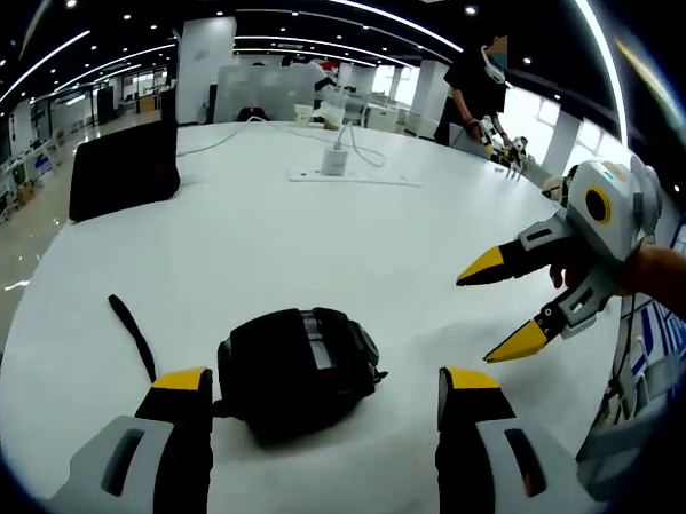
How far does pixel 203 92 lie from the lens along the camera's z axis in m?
3.436

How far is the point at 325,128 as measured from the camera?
0.886 meters

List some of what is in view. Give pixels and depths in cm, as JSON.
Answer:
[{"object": "tape measure", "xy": [297, 364], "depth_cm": 9.6}, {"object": "black strap", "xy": [141, 348], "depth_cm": 14.3}, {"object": "white worktop", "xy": [314, 243], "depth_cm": 30.2}]

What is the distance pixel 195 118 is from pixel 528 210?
215.79 inches

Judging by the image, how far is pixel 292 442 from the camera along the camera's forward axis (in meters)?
0.130

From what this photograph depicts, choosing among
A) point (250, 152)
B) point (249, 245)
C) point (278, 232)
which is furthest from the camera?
point (250, 152)

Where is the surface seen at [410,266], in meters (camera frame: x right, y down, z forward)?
(0.087, 0.012, 0.302)

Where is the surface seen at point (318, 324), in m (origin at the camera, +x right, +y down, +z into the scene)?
(-0.011, 0.032, 0.111)

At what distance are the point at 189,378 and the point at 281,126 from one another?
3.144 feet

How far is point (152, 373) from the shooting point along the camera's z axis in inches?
5.19

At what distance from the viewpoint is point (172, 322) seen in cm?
17.8

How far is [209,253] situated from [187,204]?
0.464 ft

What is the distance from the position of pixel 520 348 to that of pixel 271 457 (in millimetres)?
188

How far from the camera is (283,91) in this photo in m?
0.954

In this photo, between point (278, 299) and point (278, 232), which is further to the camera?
point (278, 232)

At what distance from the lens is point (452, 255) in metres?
0.343

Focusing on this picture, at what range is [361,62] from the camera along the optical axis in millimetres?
4793
